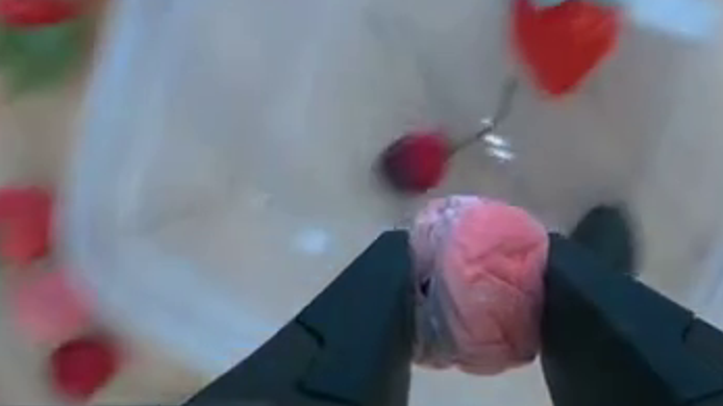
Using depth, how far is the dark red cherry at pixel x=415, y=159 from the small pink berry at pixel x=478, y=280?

About 134 mm.

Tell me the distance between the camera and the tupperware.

It's about 258 mm away.

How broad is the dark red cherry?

Looks like 24 mm.

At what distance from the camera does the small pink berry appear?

Close to 87 mm.

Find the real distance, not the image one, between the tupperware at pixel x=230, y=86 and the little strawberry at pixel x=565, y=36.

That's roughly 129 mm.

